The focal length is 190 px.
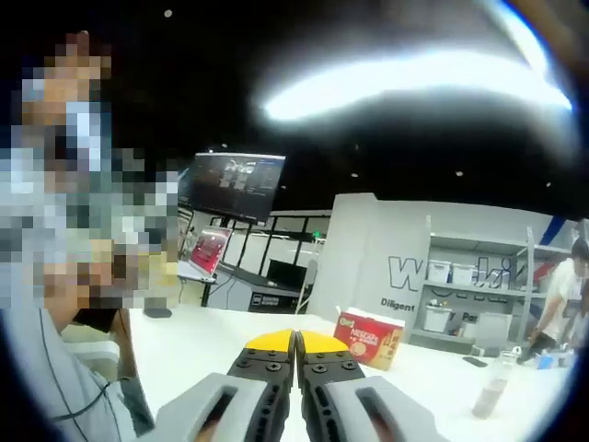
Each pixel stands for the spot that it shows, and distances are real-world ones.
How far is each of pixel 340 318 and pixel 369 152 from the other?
2242 millimetres

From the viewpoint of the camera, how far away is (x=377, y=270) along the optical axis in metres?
2.751

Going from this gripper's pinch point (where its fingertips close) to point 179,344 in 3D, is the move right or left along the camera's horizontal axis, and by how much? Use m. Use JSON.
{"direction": "left", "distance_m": 0.297}

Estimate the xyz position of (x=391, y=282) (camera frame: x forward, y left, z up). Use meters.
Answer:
(2.557, -1.409, -0.643)

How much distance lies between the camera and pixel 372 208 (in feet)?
9.785

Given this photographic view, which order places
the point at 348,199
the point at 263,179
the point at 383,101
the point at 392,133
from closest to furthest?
the point at 263,179 < the point at 383,101 < the point at 392,133 < the point at 348,199

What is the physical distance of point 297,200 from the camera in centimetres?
425.5

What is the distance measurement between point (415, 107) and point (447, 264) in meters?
1.714

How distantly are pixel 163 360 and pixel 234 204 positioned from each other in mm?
726

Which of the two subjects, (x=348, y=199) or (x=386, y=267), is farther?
(x=348, y=199)

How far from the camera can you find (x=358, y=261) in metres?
2.829

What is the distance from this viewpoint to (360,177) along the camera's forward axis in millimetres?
2784

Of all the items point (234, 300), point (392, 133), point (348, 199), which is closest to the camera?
point (392, 133)

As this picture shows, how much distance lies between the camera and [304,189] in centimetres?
369.1

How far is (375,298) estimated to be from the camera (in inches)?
103.28

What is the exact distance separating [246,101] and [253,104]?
0.100 meters

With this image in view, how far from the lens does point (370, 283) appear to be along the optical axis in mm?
2755

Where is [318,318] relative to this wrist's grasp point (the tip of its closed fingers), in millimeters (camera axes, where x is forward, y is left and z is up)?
(1180, -157, -516)

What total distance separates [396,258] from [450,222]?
3.446 ft

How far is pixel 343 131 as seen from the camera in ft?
6.669

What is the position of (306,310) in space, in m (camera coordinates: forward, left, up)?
(3.062, -0.191, -1.196)

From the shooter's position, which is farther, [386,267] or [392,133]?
[386,267]

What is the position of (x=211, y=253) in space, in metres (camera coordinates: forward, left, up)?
(0.871, 0.403, -0.074)

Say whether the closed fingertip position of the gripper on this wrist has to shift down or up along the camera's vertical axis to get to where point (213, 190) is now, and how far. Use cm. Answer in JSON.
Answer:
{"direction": "up", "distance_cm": 30.2}

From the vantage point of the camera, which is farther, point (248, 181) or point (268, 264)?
point (268, 264)

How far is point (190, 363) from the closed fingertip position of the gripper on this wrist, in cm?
36.7

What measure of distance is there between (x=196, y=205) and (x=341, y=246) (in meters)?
2.488
